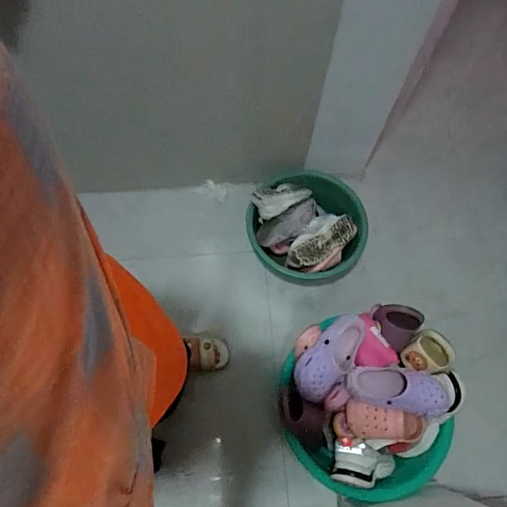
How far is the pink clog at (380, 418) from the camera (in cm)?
104.1
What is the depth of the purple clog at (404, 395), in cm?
100.9
